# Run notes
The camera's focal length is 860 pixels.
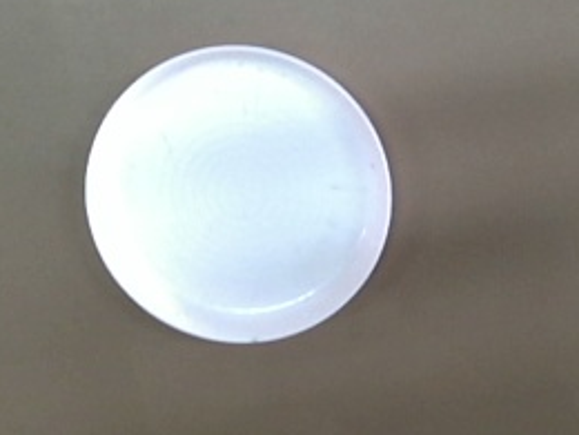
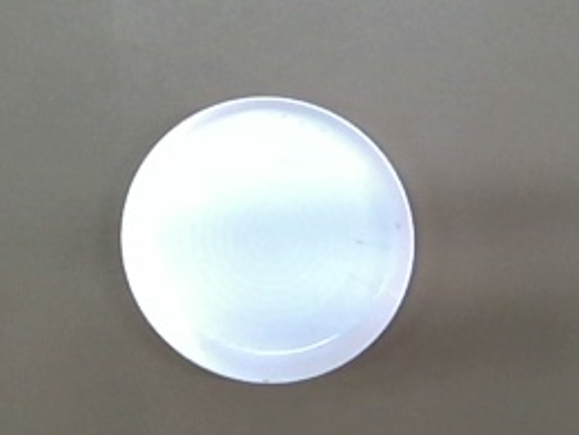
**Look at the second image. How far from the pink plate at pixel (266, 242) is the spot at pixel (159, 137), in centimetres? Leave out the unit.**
9.6

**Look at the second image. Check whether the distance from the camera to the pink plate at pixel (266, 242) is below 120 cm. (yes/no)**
yes

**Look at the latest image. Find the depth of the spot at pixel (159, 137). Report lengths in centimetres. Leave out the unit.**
55.8

